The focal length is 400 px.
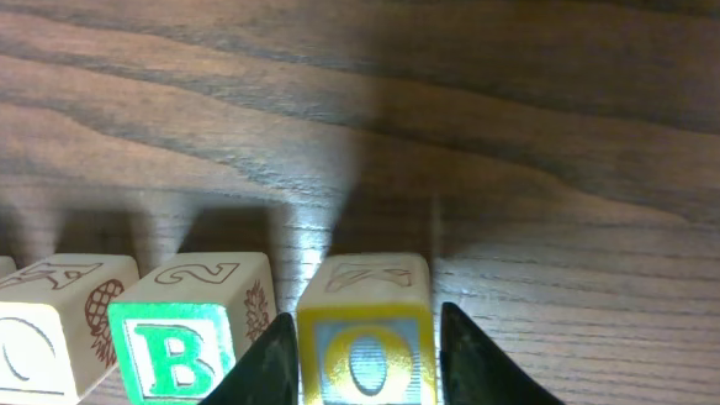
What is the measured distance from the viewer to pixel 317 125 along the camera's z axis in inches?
4.20

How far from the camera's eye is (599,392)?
0.118m

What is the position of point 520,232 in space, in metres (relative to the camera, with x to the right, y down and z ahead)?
(0.043, 0.008, 0.108)

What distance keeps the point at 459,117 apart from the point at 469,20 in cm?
2.3

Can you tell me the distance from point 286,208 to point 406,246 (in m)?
0.035

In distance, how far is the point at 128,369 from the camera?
0.097m

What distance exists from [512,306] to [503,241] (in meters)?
0.020

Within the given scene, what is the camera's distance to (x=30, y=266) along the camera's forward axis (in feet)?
0.383

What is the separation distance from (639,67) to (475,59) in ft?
0.127

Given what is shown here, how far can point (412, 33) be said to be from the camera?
0.098 meters

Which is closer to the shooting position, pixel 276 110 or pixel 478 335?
pixel 478 335

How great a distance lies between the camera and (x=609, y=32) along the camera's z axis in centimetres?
9.4

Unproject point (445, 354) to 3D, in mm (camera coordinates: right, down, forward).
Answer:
(19, 34, 89)

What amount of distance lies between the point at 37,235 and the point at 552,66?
0.158 meters

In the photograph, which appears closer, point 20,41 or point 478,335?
point 478,335

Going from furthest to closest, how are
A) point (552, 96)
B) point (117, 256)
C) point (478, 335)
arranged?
point (117, 256)
point (552, 96)
point (478, 335)

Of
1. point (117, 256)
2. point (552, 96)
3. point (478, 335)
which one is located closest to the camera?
point (478, 335)

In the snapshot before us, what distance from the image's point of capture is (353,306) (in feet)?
0.292

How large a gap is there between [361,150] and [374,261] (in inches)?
1.21

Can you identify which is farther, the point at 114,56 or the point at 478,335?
the point at 114,56

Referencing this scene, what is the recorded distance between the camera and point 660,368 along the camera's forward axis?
0.373 ft

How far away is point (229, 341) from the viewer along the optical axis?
9.2 centimetres

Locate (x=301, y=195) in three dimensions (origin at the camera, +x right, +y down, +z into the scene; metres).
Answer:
(-0.016, -0.002, 0.112)
